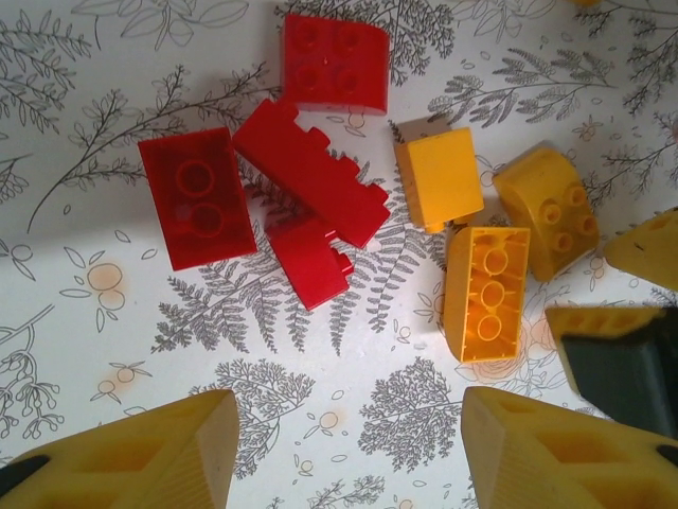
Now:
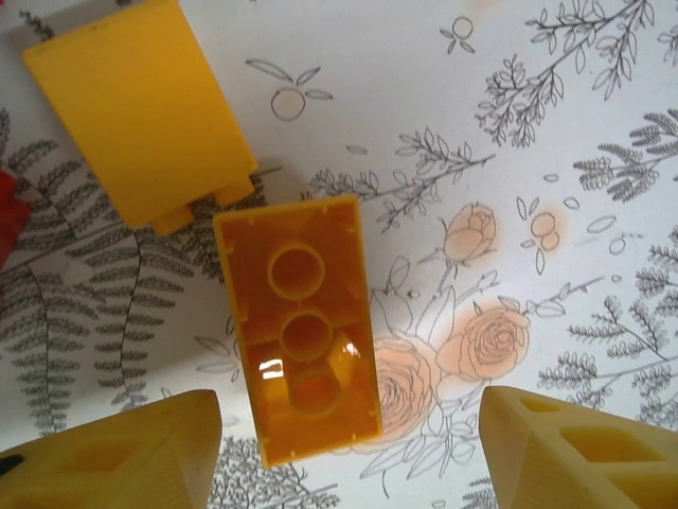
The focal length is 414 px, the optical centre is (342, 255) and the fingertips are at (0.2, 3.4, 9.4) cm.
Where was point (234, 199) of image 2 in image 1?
[462, 222]
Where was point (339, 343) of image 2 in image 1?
[505, 302]
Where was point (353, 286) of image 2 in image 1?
[518, 273]
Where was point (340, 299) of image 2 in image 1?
[510, 278]
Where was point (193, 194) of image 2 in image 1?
[453, 216]
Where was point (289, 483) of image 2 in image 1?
[441, 393]
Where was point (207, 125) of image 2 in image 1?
[468, 186]
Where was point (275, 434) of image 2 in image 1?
[466, 346]
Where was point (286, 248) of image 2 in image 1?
[494, 249]
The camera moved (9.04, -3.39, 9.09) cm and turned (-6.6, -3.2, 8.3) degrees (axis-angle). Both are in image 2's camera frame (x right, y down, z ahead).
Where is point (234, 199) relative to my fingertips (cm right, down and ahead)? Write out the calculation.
Match in image 1: (462, 222)
Lens distortion: small
Without the rotation = (462, 222) rotated by (6.6, 3.2, -8.3) degrees = (480, 153)
Disparity in x = 480 - 234 = 246 px
Pixels from centre = 480 - 342 = 138 px
Depth = (focal length × move right - pixels from centre × move ahead) / disparity = (414 × 9.04 - 138 × 9.09) / 246 = (3742.56 - 1254.42) / 246 = 2488.14 / 246 = 10.1 cm
Right of the camera = (x - centre x) × depth / focal length = (234 - 342) × 10.1 / 414 = -2.6 cm
Down from the camera = (y - centre y) × depth / focal length = (199 - 255) × 10.1 / 414 = -1.4 cm
From the fingertips = (right, down, depth) - fingertips = (-2.6, -1.4, 10.1) - (0.2, 3.4, 9.4) = (-2.8, -4.8, 0.7) cm
If I closed now, would that point be between the fingertips? no
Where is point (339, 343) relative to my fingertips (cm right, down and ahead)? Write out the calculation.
Match in image 1: (505, 302)
Lens distortion: small
Without the rotation = (505, 302) rotated by (6.6, 3.2, -8.3) degrees = (533, 229)
Disparity in x = 533 - 339 = 194 px
Pixels from centre = 533 - 342 = 191 px
Depth = (focal length × move right - pixels from centre × move ahead) / disparity = (414 × 9.04 - 191 × 9.09) / 194 = (3742.56 - 1736.19) / 194 = 2006.37 / 194 = 10.3 cm
Right of the camera = (x - centre x) × depth / focal length = (339 - 342) × 10.3 / 414 = -0.1 cm
Down from the camera = (y - centre y) × depth / focal length = (343 - 255) × 10.3 / 414 = 2.2 cm
From the fingertips = (right, down, depth) - fingertips = (-0.1, 2.2, 10.3) - (0.2, 3.4, 9.4) = (-0.3, -1.2, 0.9) cm
If I closed now, would that point be between the fingertips? maybe
